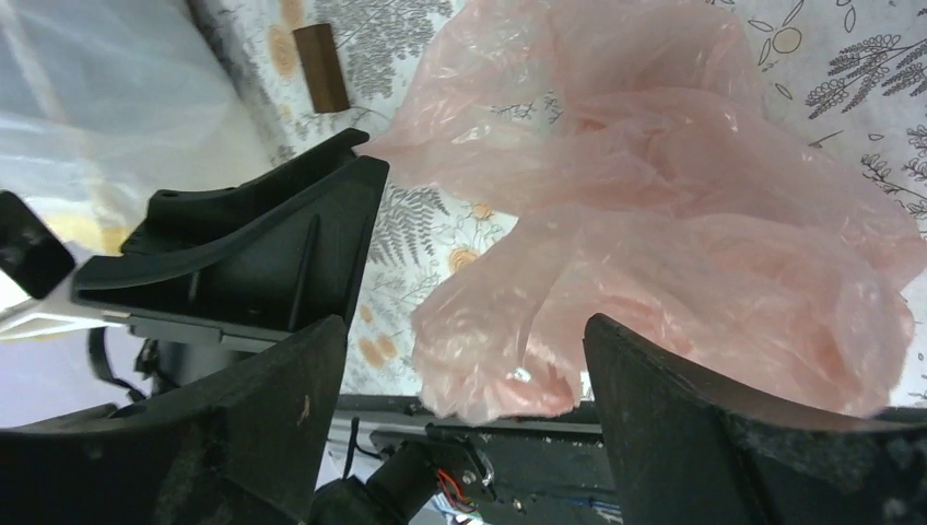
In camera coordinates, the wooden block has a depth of 0.33 metres.
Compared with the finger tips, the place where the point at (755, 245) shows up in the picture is higher.
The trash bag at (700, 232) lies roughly 0.10 metres from the fingertips.
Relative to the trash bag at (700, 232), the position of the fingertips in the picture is lower.
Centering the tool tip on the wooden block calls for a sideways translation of 0.11 metres to the left.
